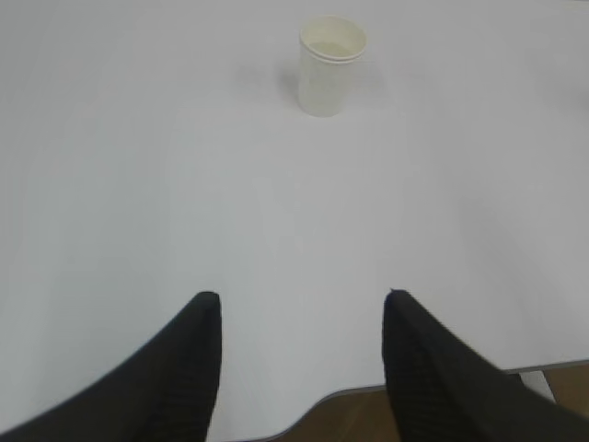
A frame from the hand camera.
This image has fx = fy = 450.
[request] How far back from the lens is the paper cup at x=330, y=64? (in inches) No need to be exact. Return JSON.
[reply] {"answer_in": 18}
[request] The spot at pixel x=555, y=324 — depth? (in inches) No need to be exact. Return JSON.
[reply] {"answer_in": 15}
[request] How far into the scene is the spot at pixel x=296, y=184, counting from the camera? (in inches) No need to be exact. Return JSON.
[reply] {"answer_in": 17}
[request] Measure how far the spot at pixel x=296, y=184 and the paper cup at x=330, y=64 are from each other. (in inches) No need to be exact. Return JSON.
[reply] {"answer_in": 5}
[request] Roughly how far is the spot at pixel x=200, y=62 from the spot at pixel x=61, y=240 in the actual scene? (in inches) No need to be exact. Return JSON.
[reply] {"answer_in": 10}
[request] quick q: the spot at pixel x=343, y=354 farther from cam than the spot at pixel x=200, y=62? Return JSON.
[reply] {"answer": false}
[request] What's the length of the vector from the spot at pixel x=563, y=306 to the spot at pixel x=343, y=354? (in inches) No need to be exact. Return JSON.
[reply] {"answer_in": 8}
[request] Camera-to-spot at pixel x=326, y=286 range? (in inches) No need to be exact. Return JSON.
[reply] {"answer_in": 15}
